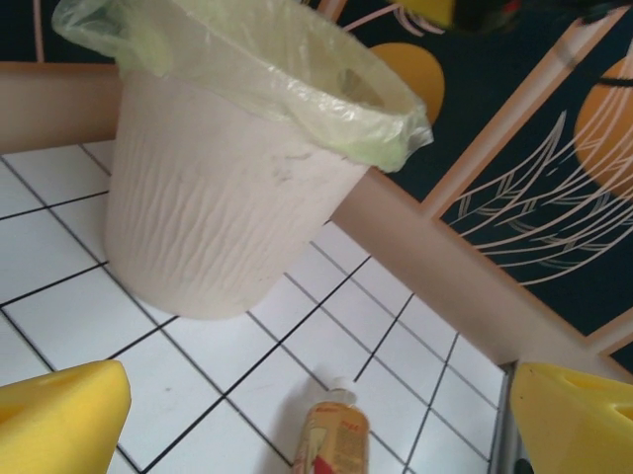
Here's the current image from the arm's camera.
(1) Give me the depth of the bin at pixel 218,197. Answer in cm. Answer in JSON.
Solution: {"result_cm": 31.8}
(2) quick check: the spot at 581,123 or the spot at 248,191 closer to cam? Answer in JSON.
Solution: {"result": "spot at 248,191"}
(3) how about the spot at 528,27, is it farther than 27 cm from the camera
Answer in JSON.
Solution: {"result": true}
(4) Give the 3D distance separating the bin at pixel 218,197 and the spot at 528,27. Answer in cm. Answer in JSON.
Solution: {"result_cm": 51.5}
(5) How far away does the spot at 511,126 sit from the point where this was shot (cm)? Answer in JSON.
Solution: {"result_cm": 59.5}
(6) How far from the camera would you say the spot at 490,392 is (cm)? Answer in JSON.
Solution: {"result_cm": 60.3}
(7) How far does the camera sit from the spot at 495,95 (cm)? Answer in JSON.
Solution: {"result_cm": 59.3}
